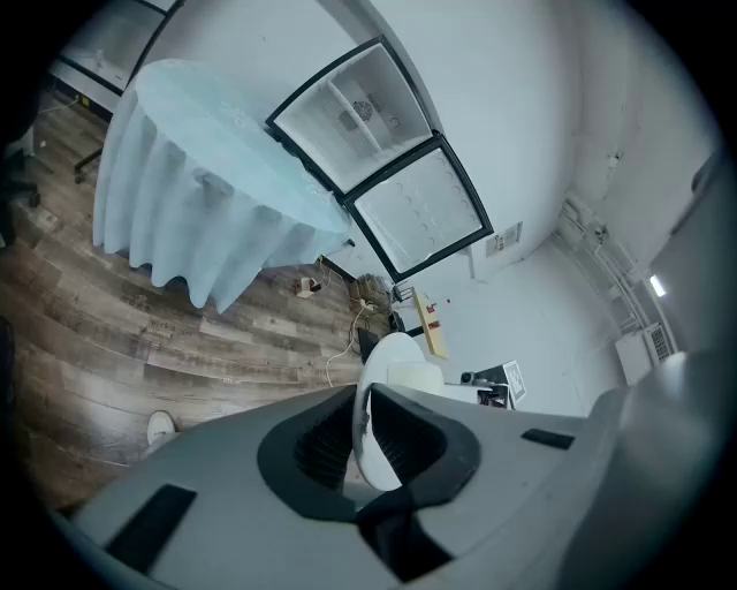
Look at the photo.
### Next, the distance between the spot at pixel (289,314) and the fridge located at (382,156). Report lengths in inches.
Around 39.0 in

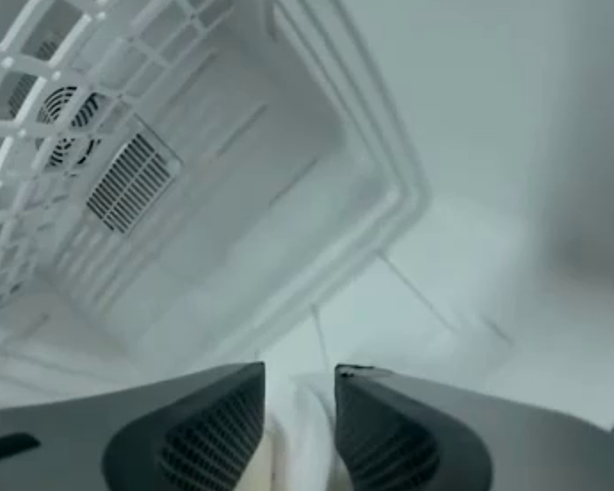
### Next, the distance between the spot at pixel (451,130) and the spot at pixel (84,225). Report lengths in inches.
Around 11.0 in

